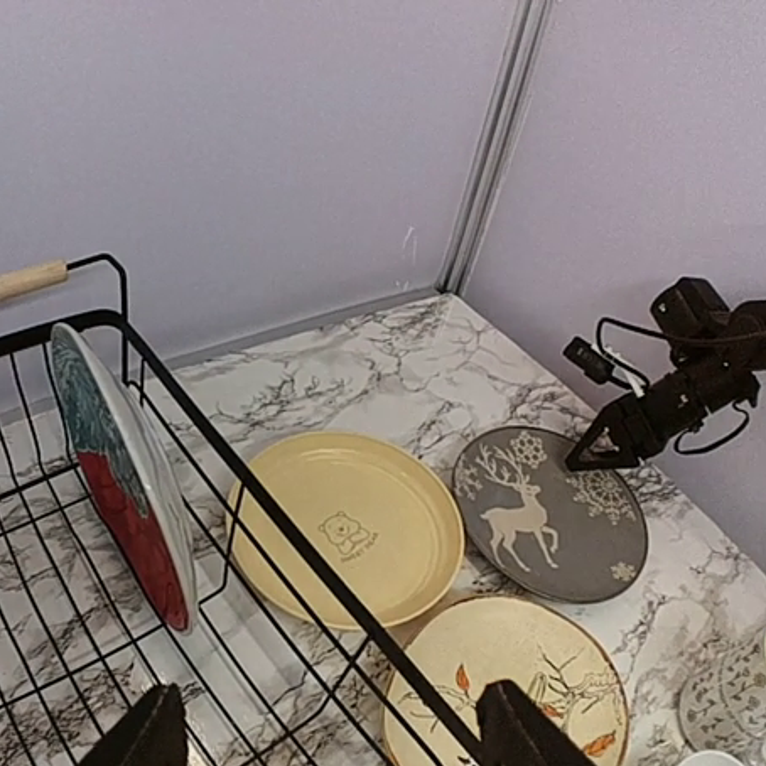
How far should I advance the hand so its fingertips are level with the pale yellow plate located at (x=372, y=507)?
~14.3 inches
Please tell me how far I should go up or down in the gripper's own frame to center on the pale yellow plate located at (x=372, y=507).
Down 7.5 inches
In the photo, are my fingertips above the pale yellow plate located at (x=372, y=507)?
No
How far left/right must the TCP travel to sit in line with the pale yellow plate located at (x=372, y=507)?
Right 1.4 inches
